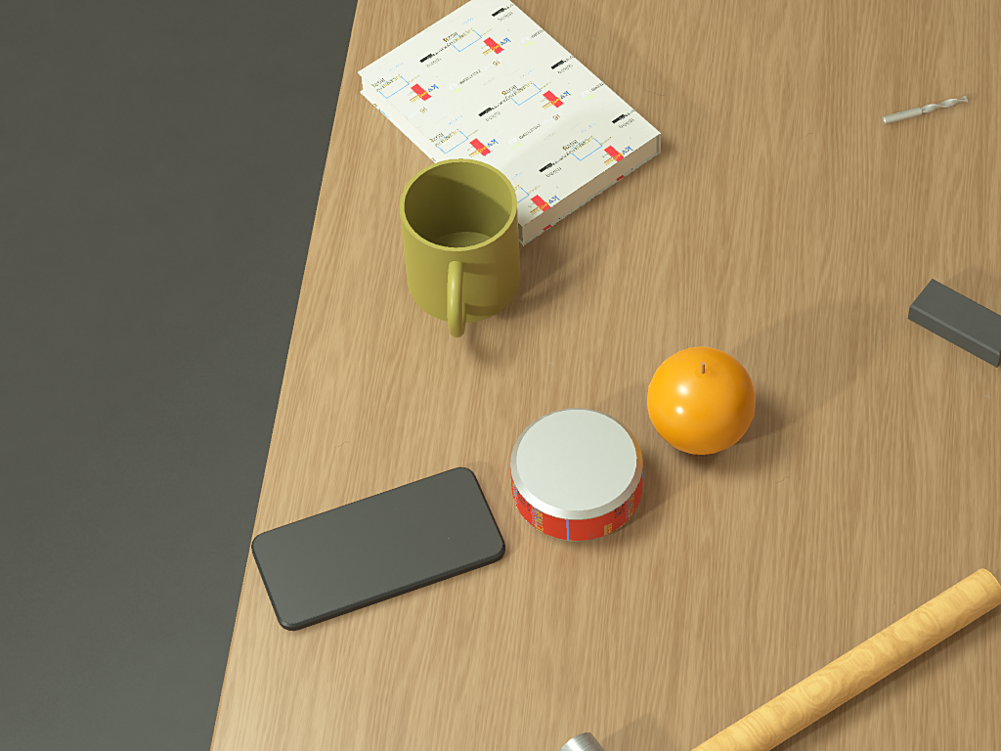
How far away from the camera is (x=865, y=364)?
1.795 m

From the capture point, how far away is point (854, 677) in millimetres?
1636

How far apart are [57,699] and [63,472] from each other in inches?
9.95

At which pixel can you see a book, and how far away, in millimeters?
(511, 110), 1902 millimeters

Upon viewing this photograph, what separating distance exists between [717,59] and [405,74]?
8.97 inches

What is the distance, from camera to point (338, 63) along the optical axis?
294.9 centimetres

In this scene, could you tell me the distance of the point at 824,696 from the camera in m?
1.629

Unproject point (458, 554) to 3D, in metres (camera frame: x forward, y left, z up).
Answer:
(1.712, 0.026, -0.114)

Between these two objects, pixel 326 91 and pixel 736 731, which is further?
pixel 326 91

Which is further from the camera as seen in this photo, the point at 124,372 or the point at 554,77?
the point at 124,372

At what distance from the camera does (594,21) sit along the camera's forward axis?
197.6 centimetres

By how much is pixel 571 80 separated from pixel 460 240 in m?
0.150

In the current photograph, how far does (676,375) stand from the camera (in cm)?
172.0

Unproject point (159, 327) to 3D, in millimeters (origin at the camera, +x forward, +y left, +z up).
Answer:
(2755, 350, 50)

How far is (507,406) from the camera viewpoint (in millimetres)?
1786

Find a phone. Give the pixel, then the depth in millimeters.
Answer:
[377,549], 1717 millimeters

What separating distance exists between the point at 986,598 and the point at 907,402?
16.7 cm

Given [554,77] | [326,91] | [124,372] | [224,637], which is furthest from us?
[326,91]

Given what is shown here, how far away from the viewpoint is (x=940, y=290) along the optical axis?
180.6cm
